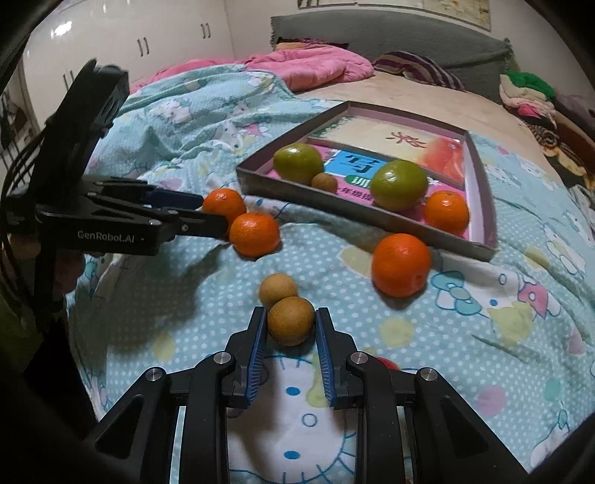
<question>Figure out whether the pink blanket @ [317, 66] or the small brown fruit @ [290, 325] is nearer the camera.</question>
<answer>Closer: the small brown fruit</answer>
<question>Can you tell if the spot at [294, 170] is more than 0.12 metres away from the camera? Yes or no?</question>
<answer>yes</answer>
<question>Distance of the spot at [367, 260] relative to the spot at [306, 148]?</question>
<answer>roughly 0.118 metres</answer>
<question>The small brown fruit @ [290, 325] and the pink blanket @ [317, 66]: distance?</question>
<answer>0.878 metres or so.</answer>
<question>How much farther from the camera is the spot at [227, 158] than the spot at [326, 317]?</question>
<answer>Just about 0.168 metres.</answer>
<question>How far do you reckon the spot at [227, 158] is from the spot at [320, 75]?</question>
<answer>The distance is about 0.610 metres.</answer>
